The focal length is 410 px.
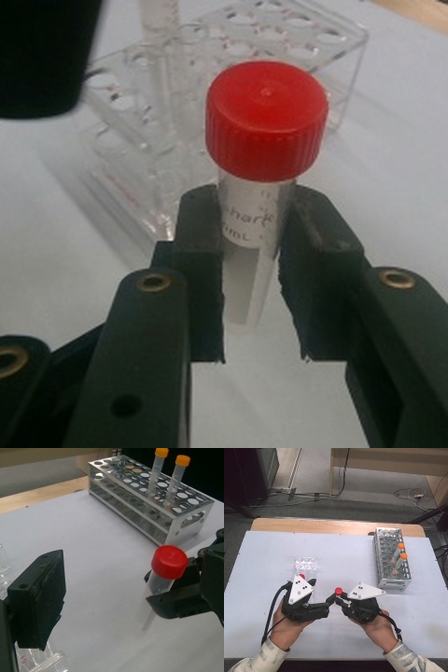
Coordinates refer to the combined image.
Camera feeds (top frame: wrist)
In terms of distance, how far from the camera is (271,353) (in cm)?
19.3

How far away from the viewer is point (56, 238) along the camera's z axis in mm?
228

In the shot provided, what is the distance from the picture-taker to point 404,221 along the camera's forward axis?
24.1cm

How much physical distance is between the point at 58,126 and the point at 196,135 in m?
0.14

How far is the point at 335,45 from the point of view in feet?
0.74

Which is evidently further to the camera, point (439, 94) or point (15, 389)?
point (439, 94)

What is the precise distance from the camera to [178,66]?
0.696 ft

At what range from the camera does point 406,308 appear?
0.07 meters

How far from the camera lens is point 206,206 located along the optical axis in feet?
0.30

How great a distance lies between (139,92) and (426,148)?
199 millimetres

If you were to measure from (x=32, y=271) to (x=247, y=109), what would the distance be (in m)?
0.19

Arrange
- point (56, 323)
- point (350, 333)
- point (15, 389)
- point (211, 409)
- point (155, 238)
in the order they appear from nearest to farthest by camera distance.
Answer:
point (15, 389) < point (350, 333) < point (211, 409) < point (56, 323) < point (155, 238)

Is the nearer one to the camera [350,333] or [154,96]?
[350,333]

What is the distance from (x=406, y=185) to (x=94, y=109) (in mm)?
191

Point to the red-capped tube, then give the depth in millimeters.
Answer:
(262, 168), 66 millimeters

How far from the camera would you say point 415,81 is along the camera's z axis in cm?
32.4

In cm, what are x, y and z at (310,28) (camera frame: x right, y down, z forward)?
(5.0, -11.3, 23.5)

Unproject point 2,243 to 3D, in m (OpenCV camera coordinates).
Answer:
(-0.123, 0.011, 0.225)
